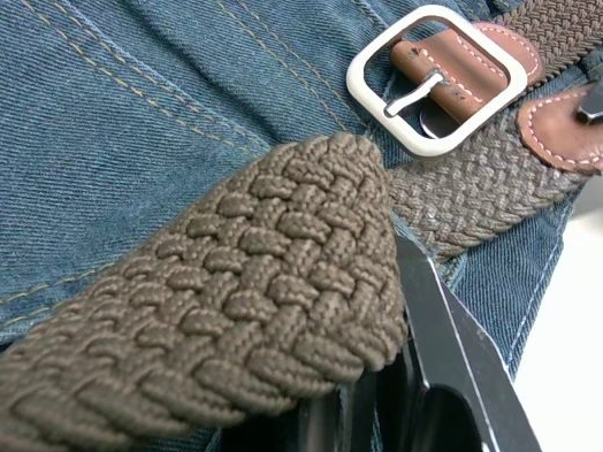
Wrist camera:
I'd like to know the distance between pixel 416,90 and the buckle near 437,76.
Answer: 0.007 m
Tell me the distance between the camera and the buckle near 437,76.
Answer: 0.119 m
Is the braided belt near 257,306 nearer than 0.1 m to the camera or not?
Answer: Yes
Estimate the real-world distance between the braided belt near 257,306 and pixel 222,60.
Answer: 0.083 m
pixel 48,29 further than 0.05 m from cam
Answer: Yes
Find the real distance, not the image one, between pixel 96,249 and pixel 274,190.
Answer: 0.051 m
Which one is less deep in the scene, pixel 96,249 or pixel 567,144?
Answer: Pixel 96,249
